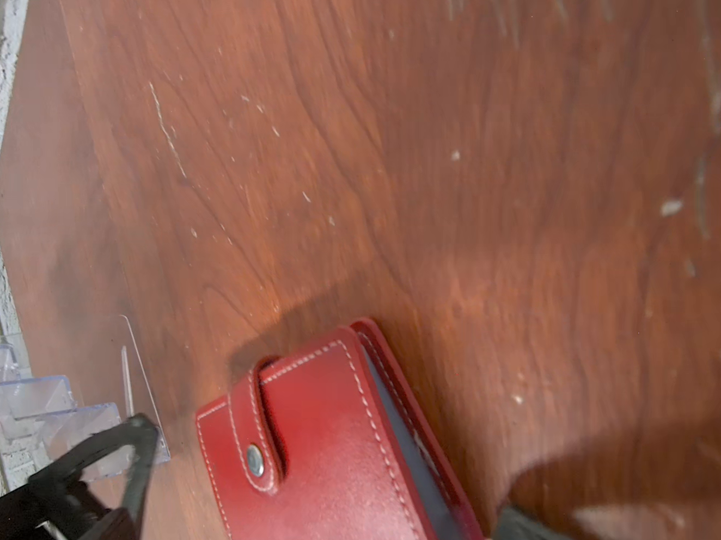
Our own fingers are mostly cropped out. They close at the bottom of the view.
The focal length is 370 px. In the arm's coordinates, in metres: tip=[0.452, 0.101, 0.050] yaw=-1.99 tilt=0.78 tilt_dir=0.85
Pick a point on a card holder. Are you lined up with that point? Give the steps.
Card holder: at (342, 499)
Going straight down, the gripper lands at: (343, 498)
Error right in the image ≈ -0.001 m
Error up in the image ≈ -0.001 m
Image right, in the arm's axes = (cos(yaw), sin(yaw)) = (cos(-1.99), sin(-1.99)) = (-0.407, -0.913)
Image up, in the arm's axes = (-sin(yaw), cos(yaw)) = (0.913, -0.407)
Move = error right × image right + error up × image up = -0.001 × (-0.407, -0.913) + (-0.001) × (0.913, -0.407) = (-0.001, 0.001) m
Goal = tip + move = (0.452, 0.101) + (-0.001, 0.001) = (0.451, 0.102) m
Distance to move = √((-0.001)² + 0.001²) = 0.001 m
Lined up (within 0.02 m)? 0.001 < 0.02, so yes
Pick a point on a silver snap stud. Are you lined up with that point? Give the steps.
Silver snap stud: at (255, 458)
Going straight down, the gripper lands at: (343, 498)
Error right in the image ≈ -0.036 m
Error up in the image ≈ -0.003 m
Image right, in the arm's axes = (cos(yaw), sin(yaw)) = (cos(-1.99), sin(-1.99)) = (-0.407, -0.913)
Image up, in the arm's axes = (-sin(yaw), cos(yaw)) = (0.913, -0.407)
Move = error right × image right + error up × image up = -0.036 × (-0.407, -0.913) + (-0.003) × (0.913, -0.407) = (0.012, 0.034) m
Goal = tip + move = (0.452, 0.101) + (0.012, 0.034) = (0.464, 0.135) m
Distance to move = √(0.012² + 0.034²) = 0.036 m
Lined up (within 0.02 m)? 0.036 ≥ 0.02, so no
